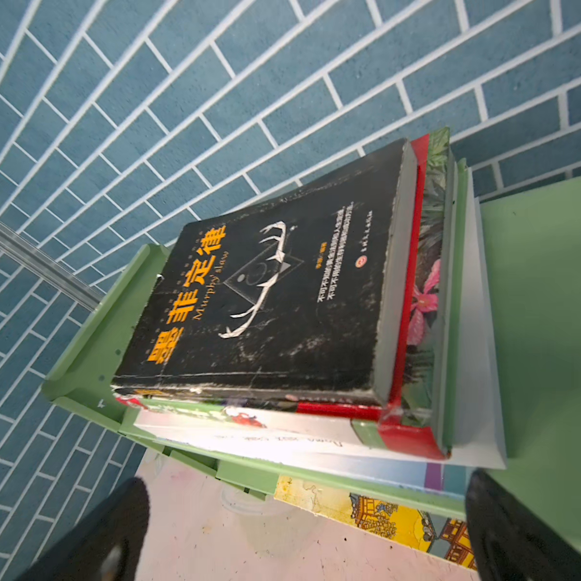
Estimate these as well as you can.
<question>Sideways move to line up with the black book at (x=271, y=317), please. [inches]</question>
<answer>0.5 inches to the left</answer>
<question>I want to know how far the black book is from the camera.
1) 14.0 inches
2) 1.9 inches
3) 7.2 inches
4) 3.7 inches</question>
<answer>3</answer>
